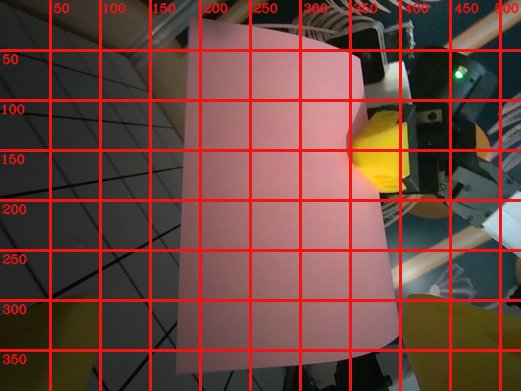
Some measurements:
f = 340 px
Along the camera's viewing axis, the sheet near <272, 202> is 0.168m out.
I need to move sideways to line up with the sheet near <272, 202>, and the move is 0.012m right.
